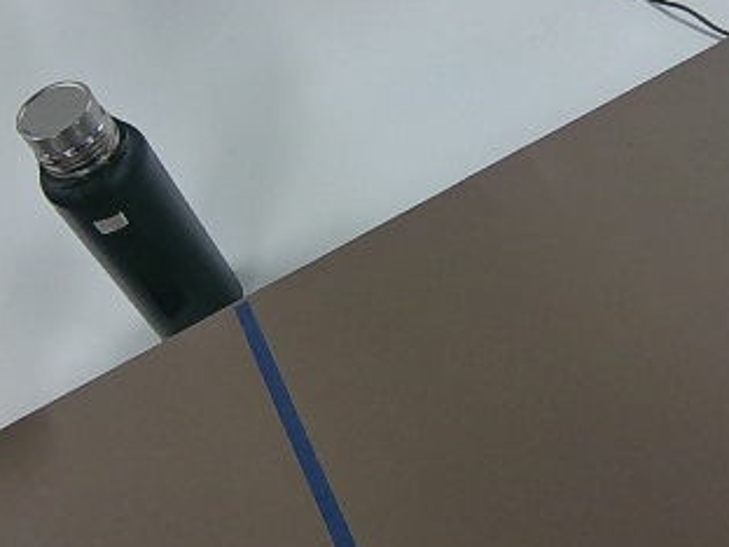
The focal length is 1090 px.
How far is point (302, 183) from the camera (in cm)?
88.7
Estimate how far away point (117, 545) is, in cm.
59.7
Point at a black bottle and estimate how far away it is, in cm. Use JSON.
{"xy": [103, 178], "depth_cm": 66.0}
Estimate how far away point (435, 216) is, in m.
0.699
